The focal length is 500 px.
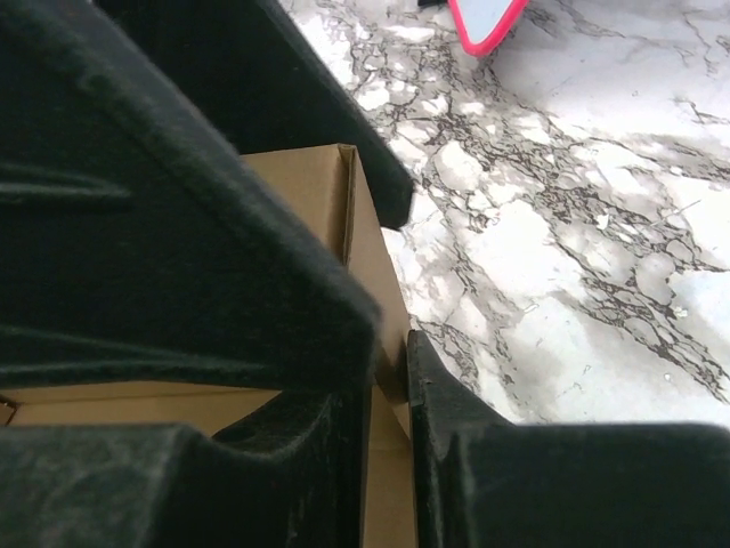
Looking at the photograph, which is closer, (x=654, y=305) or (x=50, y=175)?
(x=50, y=175)

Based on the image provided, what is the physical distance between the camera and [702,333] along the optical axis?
18.3 cm

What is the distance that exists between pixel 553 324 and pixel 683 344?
0.163 feet

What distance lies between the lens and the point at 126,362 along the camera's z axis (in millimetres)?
64

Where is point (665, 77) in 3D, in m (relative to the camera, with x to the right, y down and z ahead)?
(0.169, -0.111, 0.263)

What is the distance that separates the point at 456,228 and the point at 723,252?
118mm

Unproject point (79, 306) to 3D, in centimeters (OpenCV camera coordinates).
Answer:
(-3.4, 0.4, 6.2)

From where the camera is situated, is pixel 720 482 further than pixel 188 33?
No

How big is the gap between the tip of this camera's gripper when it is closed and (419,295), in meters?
0.085

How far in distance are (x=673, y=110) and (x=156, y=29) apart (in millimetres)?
253

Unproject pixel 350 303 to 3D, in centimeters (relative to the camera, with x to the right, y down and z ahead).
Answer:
(-0.2, 0.4, 6.1)

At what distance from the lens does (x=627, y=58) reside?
280mm

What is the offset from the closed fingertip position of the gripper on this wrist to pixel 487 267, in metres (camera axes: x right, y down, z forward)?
(0.050, -0.023, 0.080)

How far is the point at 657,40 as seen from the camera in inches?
11.09

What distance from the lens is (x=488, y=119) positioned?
0.932 feet

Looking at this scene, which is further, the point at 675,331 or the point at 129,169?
the point at 675,331

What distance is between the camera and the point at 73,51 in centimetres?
4.7

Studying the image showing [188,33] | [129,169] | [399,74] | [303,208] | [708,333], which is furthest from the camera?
[399,74]

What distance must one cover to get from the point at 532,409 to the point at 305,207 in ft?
0.456

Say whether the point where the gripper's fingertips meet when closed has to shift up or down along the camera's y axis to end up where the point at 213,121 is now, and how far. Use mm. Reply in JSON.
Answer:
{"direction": "up", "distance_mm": 55}

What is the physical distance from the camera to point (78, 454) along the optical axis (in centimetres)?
3.4

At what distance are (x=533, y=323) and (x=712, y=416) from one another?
0.238 ft

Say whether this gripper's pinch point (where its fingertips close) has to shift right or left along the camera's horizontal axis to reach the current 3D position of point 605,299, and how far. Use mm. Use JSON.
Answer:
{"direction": "right", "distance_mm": 95}

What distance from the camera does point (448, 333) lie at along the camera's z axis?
0.216 meters

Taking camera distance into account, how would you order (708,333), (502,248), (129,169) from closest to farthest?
(129,169), (708,333), (502,248)

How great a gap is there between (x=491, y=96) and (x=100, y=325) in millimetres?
279

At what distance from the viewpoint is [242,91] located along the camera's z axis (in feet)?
0.372
